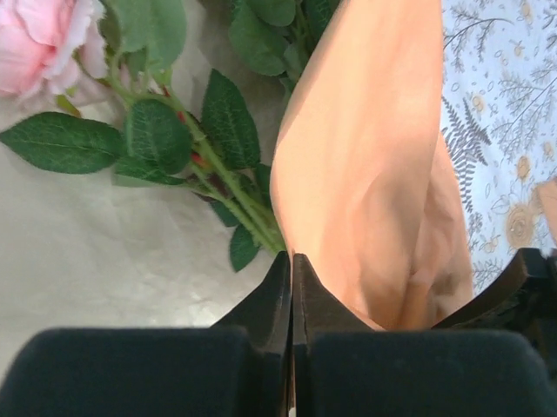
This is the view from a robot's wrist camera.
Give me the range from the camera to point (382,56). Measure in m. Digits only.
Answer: 0.184
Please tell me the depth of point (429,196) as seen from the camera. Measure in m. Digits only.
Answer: 0.263
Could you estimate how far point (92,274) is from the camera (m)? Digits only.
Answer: 0.187
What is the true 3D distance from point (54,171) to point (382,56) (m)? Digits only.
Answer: 0.167
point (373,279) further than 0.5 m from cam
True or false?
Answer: False
